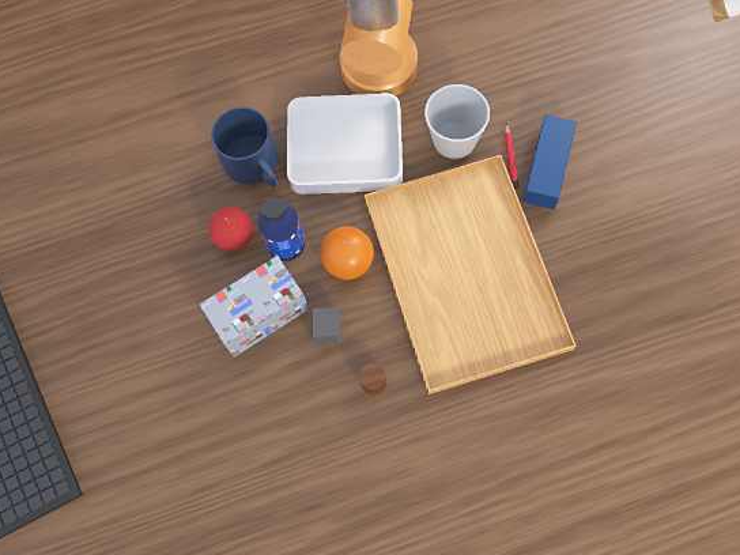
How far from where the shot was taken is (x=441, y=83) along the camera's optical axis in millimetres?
1375

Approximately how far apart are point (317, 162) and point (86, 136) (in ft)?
1.19

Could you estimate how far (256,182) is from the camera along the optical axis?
1.33 meters

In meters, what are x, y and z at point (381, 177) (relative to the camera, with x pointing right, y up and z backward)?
(0.017, 0.148, -1.325)

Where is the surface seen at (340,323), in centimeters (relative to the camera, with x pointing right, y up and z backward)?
(-4.1, -6.3, -125.9)

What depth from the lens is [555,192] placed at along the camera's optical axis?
1263 mm

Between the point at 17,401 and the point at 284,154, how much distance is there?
0.52 m

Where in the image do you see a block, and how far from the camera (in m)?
(325,325), 1.219 m

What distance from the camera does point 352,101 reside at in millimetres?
1350

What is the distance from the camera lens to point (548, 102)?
1357 millimetres

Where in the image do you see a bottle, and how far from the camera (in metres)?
(280, 229), 1.196 metres

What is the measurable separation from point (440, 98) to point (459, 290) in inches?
10.97

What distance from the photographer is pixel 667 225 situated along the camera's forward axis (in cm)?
128.5

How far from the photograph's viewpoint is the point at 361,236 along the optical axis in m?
1.24

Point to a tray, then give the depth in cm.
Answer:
(344, 143), 134.6 cm

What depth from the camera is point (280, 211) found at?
117.4cm
